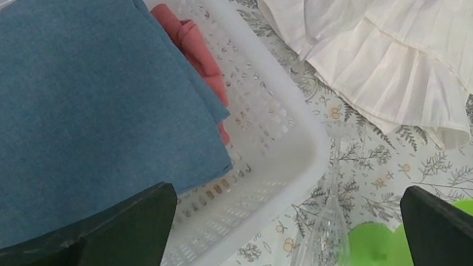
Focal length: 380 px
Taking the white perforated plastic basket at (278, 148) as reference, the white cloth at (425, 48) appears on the right side in the photo.
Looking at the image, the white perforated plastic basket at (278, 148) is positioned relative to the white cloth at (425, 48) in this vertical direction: down.
